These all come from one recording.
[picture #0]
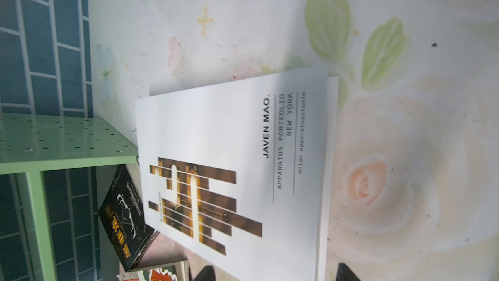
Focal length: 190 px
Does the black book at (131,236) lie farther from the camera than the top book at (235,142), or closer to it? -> farther
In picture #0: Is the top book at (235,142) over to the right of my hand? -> No
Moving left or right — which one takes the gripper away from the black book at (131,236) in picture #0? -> right
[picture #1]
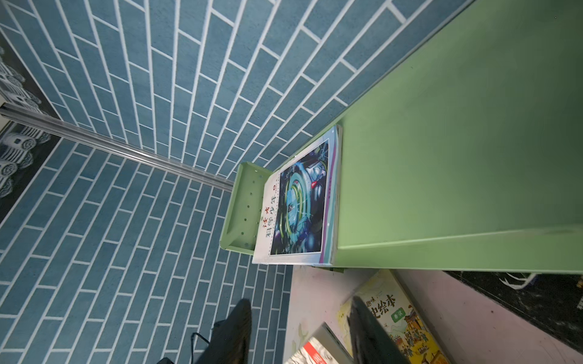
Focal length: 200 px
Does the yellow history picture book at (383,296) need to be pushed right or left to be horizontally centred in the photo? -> left
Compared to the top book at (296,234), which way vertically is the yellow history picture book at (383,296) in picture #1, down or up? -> down
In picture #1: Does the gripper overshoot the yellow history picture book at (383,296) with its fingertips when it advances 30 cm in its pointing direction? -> Yes
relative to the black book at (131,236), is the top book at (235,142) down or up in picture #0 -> up
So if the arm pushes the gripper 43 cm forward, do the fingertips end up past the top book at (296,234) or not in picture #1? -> Yes
